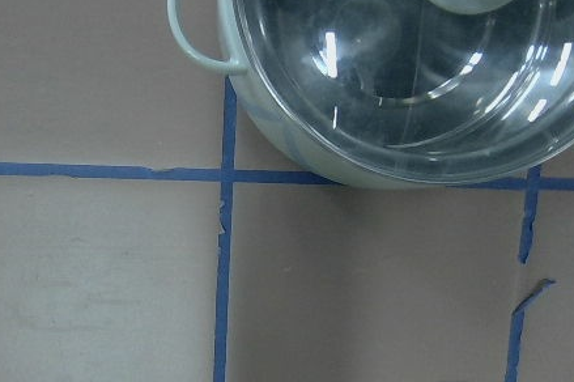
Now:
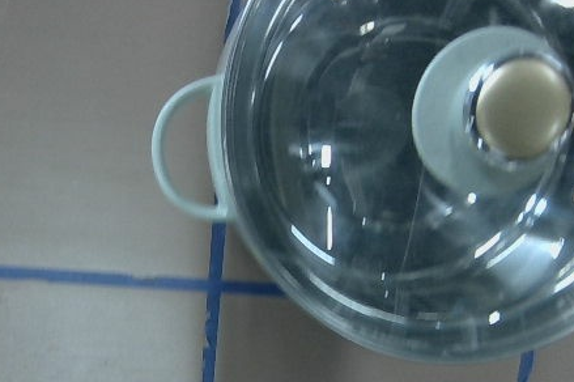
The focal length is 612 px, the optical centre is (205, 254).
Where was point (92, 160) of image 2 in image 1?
[108, 57]
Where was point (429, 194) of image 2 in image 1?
[425, 63]
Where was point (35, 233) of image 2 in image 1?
[58, 129]
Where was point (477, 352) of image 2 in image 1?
[473, 181]
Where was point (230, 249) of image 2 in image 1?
[241, 138]
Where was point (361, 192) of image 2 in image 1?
[361, 66]
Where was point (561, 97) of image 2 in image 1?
out of view
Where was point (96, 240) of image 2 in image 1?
[114, 134]
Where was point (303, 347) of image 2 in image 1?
[313, 231]
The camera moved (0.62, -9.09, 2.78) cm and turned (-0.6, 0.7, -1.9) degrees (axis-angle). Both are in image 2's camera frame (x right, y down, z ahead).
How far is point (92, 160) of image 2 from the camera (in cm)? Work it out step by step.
Match in image 1: (108, 57)
Lens distortion: small
Corrected for the turn = (108, 57) rotated by (0.6, -0.7, 1.9) degrees = (107, 46)
Disparity in y = 46 - 160 = -114 px
Pixels from centre = 46 - 254 = -208 px
Depth = (focal length * move down - pixels from centre * move ahead) / disparity = (612 * (-9.09) - (-208) * 2.78) / (-114) = (-5563.08 - (-578.24)) / (-114) = -4984.84 / (-114) = 43.7 cm
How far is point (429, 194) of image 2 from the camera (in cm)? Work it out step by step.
Match in image 1: (425, 63)
Lens distortion: small
Corrected for the turn = (425, 63) rotated by (0.6, -0.7, 1.9) degrees = (424, 64)
Disparity in y = 64 - 194 = -130 px
Pixels from centre = 64 - 254 = -190 px
Depth = (focal length * move down - pixels from centre * move ahead) / disparity = (612 * (-9.09) - (-190) * 2.78) / (-130) = (-5563.08 - (-528.2)) / (-130) = -5034.88 / (-130) = 38.7 cm
